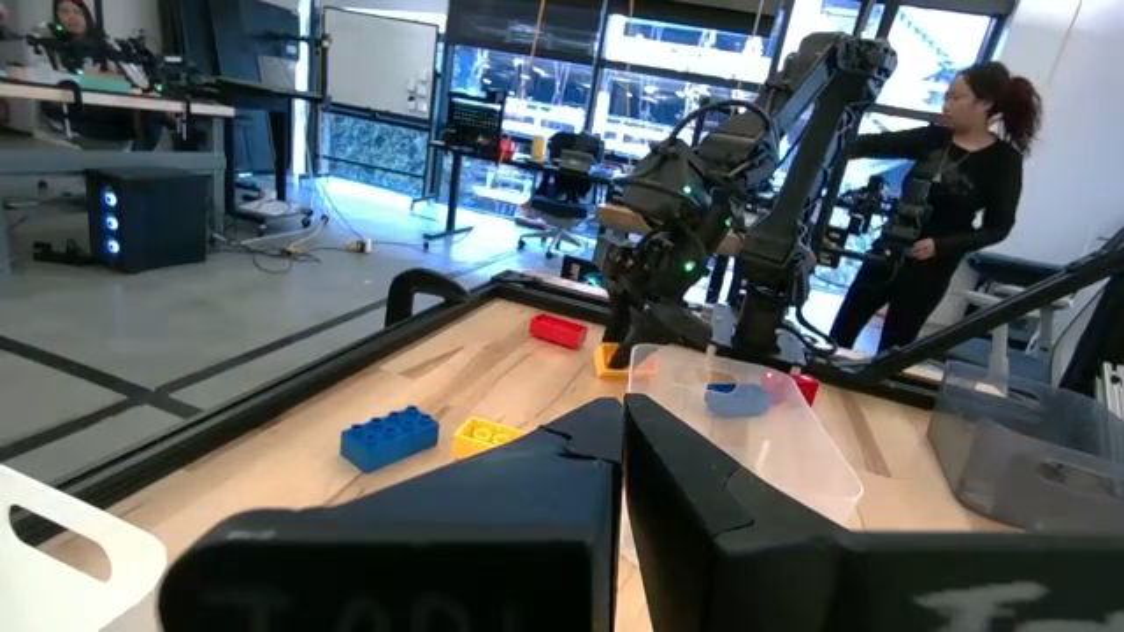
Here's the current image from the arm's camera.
Query: After exchanging the two side halves of this picture, would the right half contain the part of the grey bin @ x=1028, y=480?
Result: no
Query: If this photo were placed immediately to the left of another photo, would the grey bin @ x=1028, y=480 be closer to the join than to this photo's outer edge?
Result: yes
Query: If both were identical tools, which would look larger to this wrist camera, the yellow block @ x=482, y=432 or the red block @ x=552, y=330?
Result: the yellow block
Query: A scanner reads this picture one horizontal line at a time, beginning with the bottom line. Which of the red block @ x=552, y=330 or the blue block @ x=396, y=436 does it reach first?
Result: the blue block
